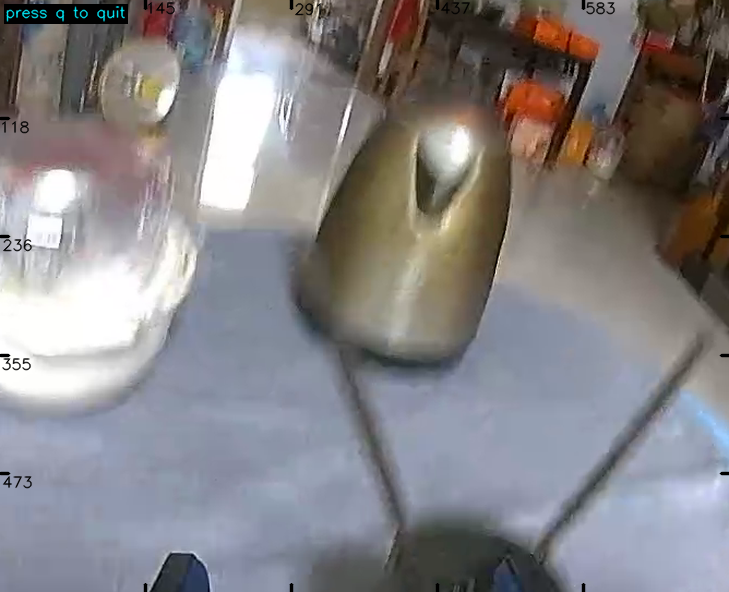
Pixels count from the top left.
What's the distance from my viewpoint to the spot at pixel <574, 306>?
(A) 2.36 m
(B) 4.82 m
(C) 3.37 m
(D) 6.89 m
(A) 2.36 m
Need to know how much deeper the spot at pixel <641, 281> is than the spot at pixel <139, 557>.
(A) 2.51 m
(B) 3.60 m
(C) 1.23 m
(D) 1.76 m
(A) 2.51 m
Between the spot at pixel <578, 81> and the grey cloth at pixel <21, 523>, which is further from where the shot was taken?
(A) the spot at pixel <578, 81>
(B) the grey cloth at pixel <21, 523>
(A) the spot at pixel <578, 81>
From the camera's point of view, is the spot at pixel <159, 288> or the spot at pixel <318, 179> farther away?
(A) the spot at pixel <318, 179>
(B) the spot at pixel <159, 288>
(A) the spot at pixel <318, 179>
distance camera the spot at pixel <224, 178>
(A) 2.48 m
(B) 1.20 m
(A) 2.48 m
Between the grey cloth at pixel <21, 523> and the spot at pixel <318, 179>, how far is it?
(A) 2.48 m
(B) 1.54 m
(A) 2.48 m
